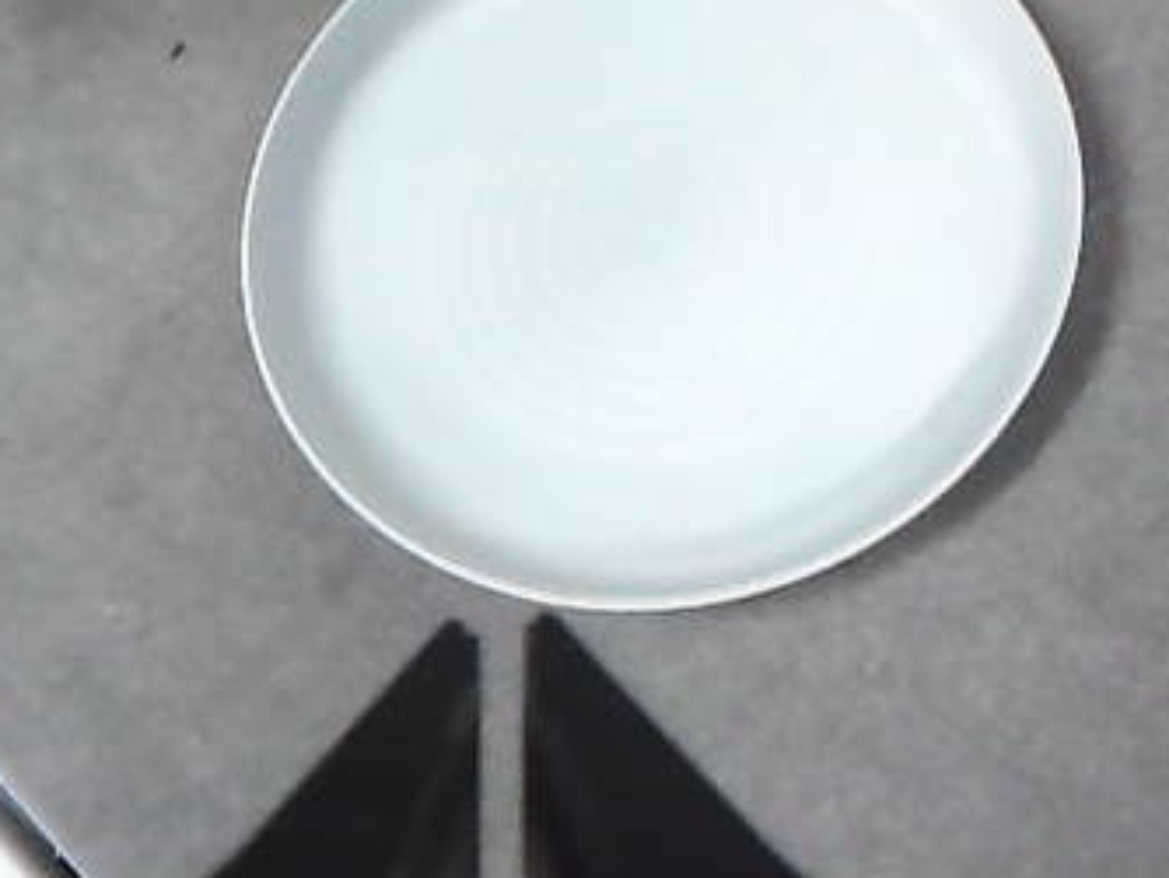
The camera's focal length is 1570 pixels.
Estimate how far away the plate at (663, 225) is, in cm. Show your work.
Physical size ≈ 18.4 cm
Edges: (243, 229), (1079, 229)
Apparent size = 1079 - 243 = 836 px
Depth = focal length × physical size / apparent size = 1570 × 18.4 / 836 = 34.6 cm
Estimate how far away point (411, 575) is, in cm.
34.4
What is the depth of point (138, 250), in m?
0.39
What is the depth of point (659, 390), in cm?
34.5
